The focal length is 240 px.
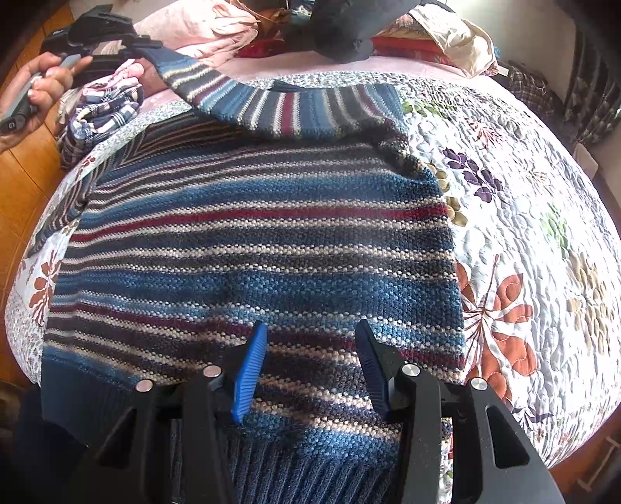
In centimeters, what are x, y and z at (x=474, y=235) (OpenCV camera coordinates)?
(14.8, -2.6, 17.7)

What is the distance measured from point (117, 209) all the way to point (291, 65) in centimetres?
57.1

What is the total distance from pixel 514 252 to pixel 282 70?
0.635 meters

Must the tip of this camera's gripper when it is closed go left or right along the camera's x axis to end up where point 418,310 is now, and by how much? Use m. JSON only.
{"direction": "right", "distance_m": 0.070}

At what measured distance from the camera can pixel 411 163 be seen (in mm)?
202

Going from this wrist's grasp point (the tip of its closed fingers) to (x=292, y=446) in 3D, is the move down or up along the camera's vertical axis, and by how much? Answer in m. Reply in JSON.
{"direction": "down", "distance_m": 0.071}

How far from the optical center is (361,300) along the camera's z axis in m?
0.152

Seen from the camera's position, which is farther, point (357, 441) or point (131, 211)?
point (131, 211)

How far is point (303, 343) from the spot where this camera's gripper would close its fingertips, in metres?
0.021

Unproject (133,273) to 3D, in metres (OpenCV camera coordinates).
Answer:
(-0.182, 0.009, 0.196)

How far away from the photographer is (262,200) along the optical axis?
0.213m

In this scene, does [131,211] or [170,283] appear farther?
[131,211]

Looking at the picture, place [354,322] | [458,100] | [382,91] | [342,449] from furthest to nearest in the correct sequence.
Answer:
[458,100] → [382,91] → [354,322] → [342,449]

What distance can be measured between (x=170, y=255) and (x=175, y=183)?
109 millimetres

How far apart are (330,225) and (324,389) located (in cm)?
12.0

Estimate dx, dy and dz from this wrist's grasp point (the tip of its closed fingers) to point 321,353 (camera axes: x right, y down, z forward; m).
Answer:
(0.006, 0.018, 0.009)

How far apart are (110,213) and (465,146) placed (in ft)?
1.632

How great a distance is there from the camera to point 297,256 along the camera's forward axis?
0.587ft

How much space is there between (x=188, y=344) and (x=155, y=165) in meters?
0.279

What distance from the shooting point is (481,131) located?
25.8cm

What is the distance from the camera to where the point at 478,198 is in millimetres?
198

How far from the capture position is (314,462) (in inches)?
4.04

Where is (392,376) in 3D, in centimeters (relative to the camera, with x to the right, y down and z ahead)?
(2.9, 4.0, 7.5)

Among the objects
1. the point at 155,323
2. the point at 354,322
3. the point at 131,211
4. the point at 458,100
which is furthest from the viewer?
the point at 458,100

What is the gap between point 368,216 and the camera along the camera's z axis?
18.5 cm

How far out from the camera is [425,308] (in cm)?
14.4

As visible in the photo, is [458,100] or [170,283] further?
[458,100]
